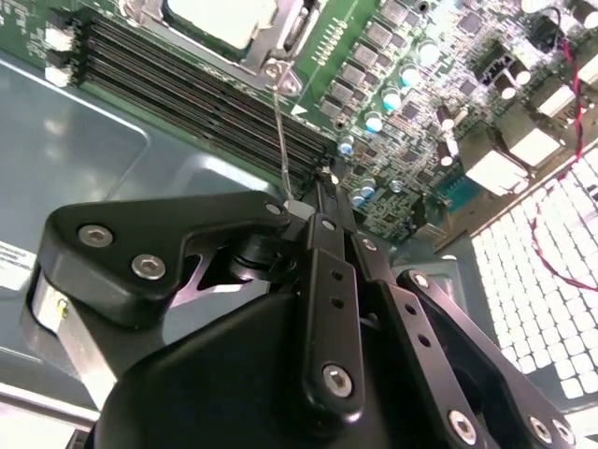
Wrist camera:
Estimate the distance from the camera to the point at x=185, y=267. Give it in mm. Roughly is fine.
97
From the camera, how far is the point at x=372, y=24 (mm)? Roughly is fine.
159
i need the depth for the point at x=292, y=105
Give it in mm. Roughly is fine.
197
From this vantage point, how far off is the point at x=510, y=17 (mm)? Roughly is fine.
155
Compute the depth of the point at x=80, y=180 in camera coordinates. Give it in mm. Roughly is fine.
175
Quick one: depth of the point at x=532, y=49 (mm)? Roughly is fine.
162
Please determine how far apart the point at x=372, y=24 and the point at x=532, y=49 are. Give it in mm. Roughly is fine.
72
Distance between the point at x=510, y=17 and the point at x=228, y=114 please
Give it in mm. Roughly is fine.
141
